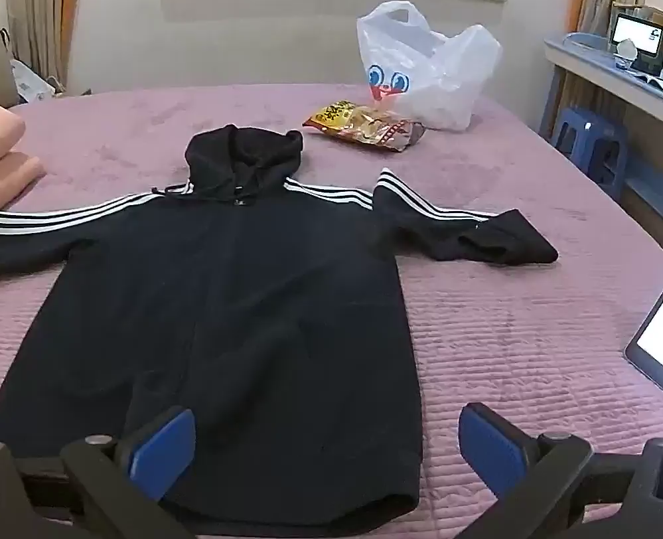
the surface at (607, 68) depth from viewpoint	1.57 meters
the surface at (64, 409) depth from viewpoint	0.44 meters
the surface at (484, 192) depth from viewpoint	0.93 meters
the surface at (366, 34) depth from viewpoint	1.33 meters
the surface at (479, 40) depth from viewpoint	1.23 meters
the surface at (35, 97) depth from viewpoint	1.89 meters
